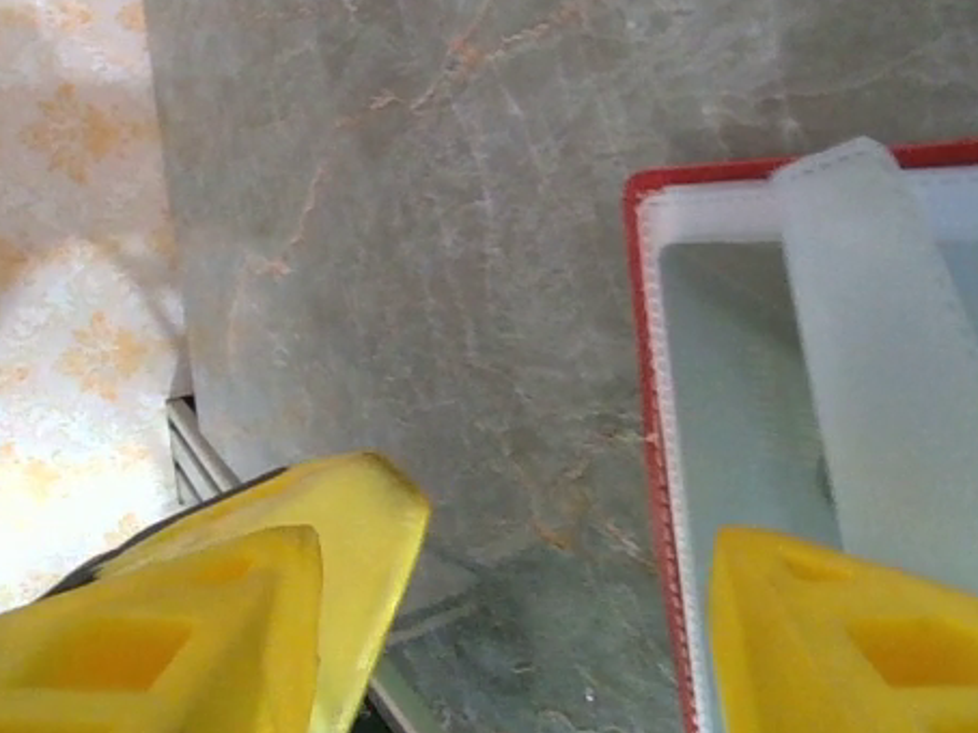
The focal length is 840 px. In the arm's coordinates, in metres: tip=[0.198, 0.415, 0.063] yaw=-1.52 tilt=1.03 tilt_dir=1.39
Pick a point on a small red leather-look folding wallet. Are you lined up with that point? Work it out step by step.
Small red leather-look folding wallet: at (744, 365)
Going straight down, the gripper lands at: (751, 477)
Gap right in the image: about -0.003 m
Gap up in the image: about 0.014 m
Image right, in the arm's axes = (cos(yaw), sin(yaw)) = (cos(-1.52), sin(-1.52)) = (0.051, -0.999)
Image up, in the arm's axes = (-sin(yaw), cos(yaw)) = (0.999, 0.051)
Move = gap right * image right + gap up * image up = -0.003 * (0.051, -0.999) + 0.014 * (0.999, 0.051) = (0.014, 0.004) m
New position = tip + move = (0.198, 0.415) + (0.014, 0.004) = (0.212, 0.419) m
Distance to move = sqrt(0.014^2 + 0.004^2) = 0.015 m
Lined up (within 0.02 m)? 0.015 < 0.02, so yes
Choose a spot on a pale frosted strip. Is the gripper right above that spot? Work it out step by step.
Pale frosted strip: at (916, 386)
Going straight down, the gripper lands at: (751, 477)
Gap right in the image: about 0.025 m
Gap up in the image: about 0.024 m
Image right, in the arm's axes = (cos(yaw), sin(yaw)) = (cos(-1.52), sin(-1.52)) = (0.051, -0.999)
Image up, in the arm's axes = (-sin(yaw), cos(yaw)) = (0.999, 0.051)
Move = gap right * image right + gap up * image up = 0.025 * (0.051, -0.999) + 0.024 * (0.999, 0.051) = (0.025, -0.024) m
New position = tip + move = (0.198, 0.415) + (0.025, -0.024) = (0.223, 0.391) m
Distance to move = sqrt(0.025^2 + (-0.024)^2) = 0.035 m
Lined up (within 0.02 m)? 0.035 >= 0.02, so no
